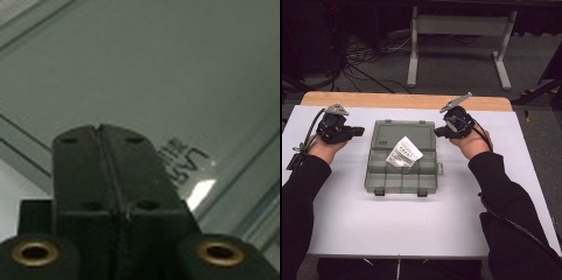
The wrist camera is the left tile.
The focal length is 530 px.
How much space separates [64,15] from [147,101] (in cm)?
5.7

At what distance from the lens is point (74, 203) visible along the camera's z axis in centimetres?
8.7

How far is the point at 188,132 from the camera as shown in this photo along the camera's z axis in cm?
21.4

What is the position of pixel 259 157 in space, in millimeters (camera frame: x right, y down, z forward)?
(45, 7, 213)

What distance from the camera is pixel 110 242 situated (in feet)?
0.281

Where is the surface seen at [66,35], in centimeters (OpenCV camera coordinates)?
(-3.2, -4.5, 23.3)

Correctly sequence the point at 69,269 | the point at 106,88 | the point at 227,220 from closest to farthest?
the point at 69,269 < the point at 227,220 < the point at 106,88

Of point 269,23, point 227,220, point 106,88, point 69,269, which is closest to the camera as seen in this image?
point 69,269

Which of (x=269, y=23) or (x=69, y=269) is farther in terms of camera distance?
(x=269, y=23)

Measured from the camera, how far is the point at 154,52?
0.237m

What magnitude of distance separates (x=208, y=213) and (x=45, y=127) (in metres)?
0.069

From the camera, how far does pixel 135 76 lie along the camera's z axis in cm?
22.6

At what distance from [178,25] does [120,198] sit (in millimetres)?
171

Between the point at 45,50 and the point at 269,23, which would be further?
the point at 269,23

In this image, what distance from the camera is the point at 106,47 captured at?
9.17 inches

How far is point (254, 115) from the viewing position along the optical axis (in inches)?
8.87

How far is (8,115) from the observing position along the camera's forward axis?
7.92 inches

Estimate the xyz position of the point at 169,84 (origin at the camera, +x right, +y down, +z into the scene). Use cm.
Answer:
(1.1, -2.3, 22.7)

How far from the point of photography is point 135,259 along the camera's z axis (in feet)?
0.281

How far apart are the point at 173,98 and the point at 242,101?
29 mm

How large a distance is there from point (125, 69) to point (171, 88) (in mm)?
21
